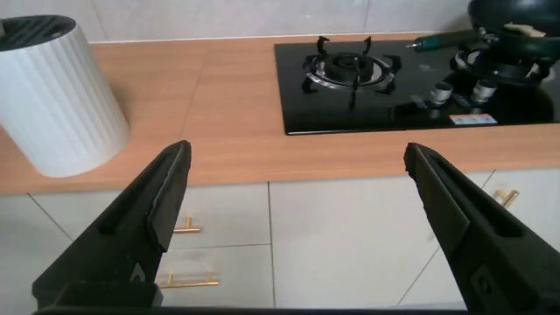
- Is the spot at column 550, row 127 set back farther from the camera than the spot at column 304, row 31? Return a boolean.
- False
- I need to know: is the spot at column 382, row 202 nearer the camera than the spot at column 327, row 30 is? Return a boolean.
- True
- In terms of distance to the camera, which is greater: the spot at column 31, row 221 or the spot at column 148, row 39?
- The spot at column 148, row 39
